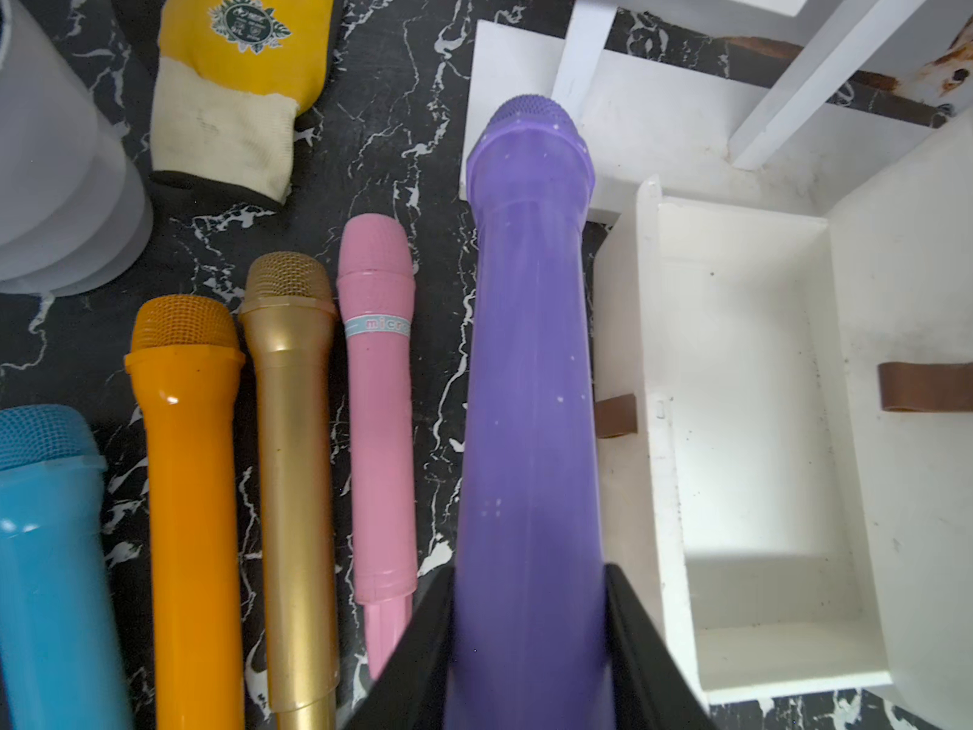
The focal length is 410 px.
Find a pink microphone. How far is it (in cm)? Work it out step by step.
Location: (380, 411)
Endpoints: (351, 446), (412, 445)
Span in the image = sqrt((412 - 351)^2 + (446 - 445)^2) = 61 px
Physical span: about 3.2 cm
Depth = focal length * physical span / span in the image = 410 * 3.2 / 61 = 21.5 cm
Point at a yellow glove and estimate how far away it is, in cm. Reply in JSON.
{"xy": [239, 94], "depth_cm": 26.8}
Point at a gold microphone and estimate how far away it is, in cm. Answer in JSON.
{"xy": [292, 443], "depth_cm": 21.0}
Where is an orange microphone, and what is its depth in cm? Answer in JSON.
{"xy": [191, 475], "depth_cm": 20.0}
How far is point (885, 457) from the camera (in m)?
0.19
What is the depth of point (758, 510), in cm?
28.0
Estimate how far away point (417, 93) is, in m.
0.32
